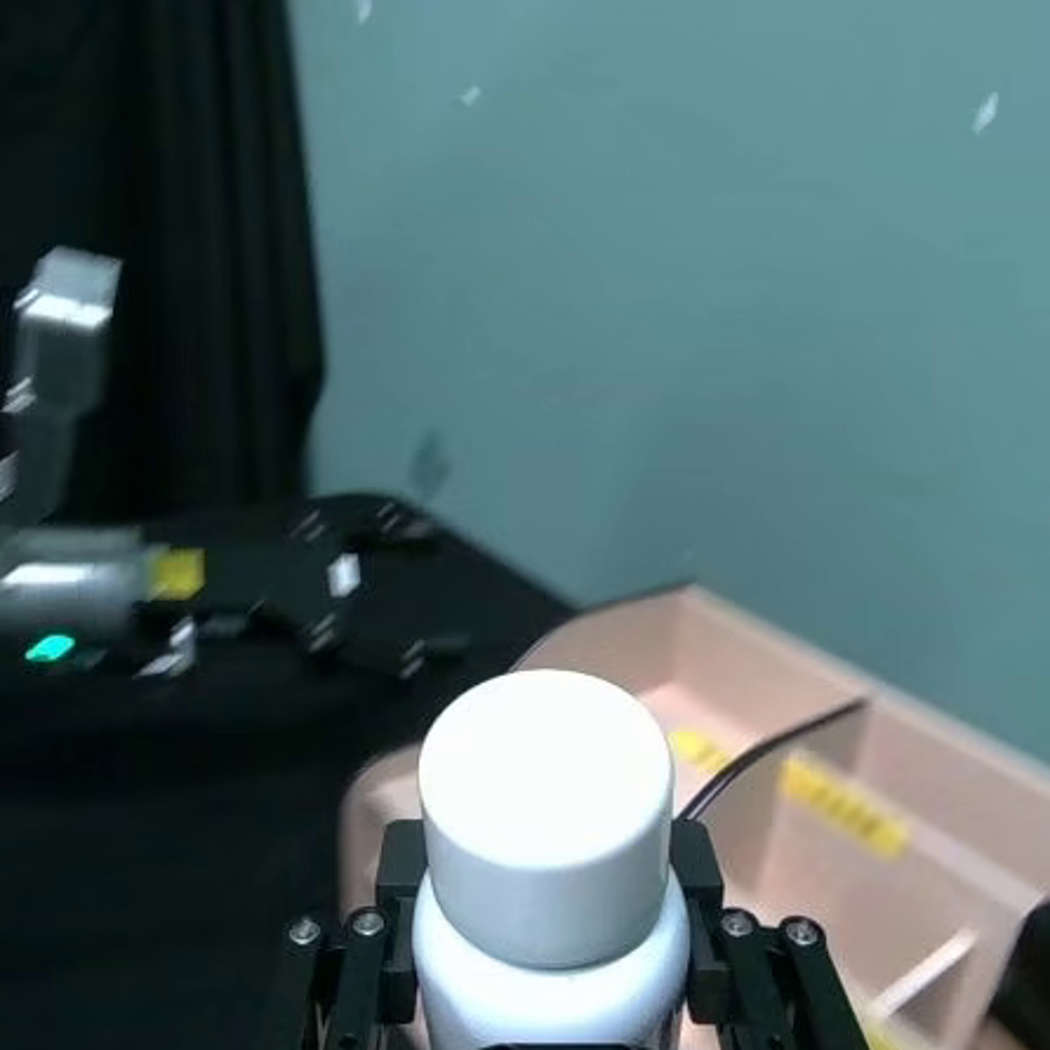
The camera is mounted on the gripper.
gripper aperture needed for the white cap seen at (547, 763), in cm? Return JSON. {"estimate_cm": 3.1}
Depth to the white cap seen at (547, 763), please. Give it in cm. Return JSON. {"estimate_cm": 12.4}
